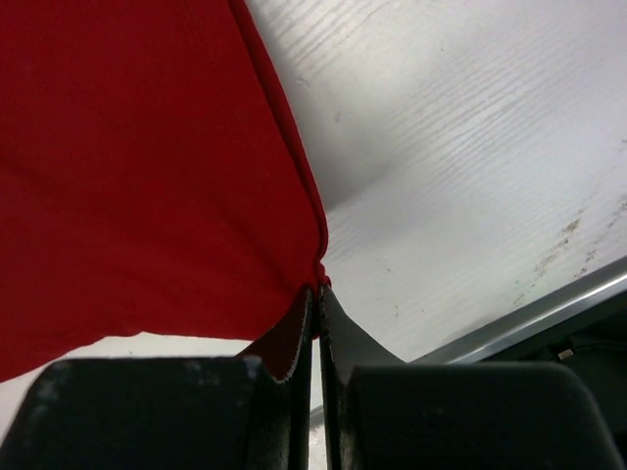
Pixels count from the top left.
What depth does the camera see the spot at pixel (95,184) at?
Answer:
About 19.6 cm.
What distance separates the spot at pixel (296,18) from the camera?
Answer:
About 17.1 cm.
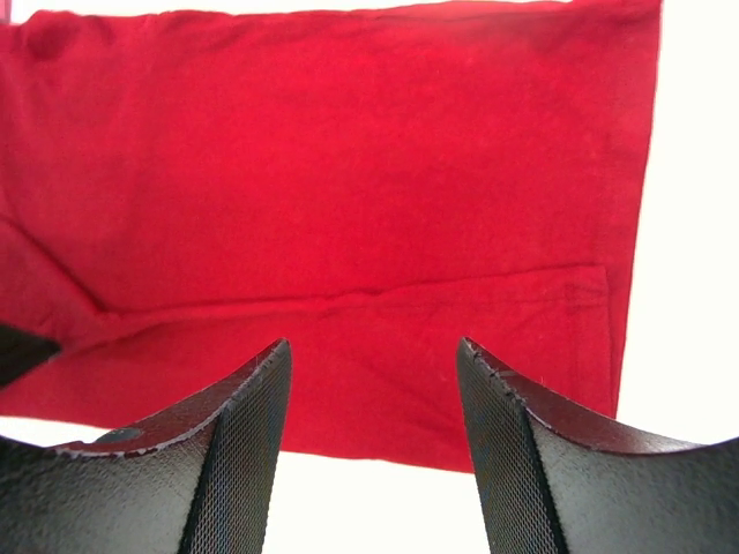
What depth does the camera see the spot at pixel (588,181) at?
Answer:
About 30.8 cm.
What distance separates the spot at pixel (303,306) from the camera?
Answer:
About 36.0 cm.
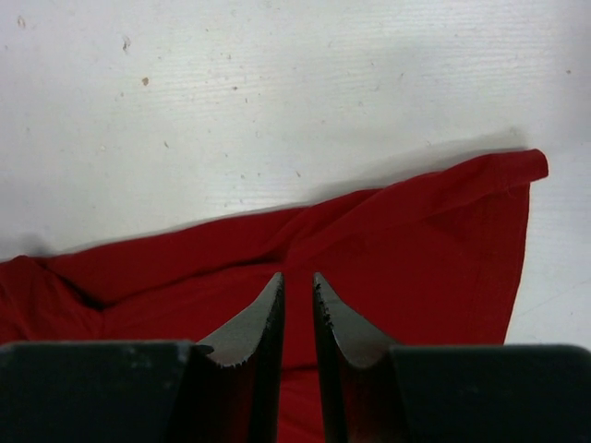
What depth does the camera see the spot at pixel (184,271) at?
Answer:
About 31.4 cm.
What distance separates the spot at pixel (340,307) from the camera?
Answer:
About 10.3 cm.
